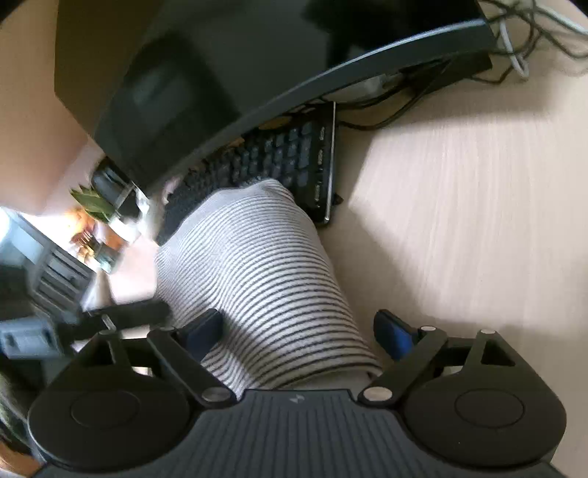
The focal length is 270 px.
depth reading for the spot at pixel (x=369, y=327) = 185 millimetres
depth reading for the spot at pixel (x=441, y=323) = 154 millimetres
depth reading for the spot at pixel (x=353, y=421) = 47 millimetres
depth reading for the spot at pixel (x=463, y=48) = 95 millimetres
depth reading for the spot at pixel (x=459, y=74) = 211 millimetres
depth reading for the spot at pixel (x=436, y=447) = 36 millimetres
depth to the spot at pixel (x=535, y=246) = 126 millimetres
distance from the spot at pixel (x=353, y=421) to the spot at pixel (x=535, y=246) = 164 millimetres
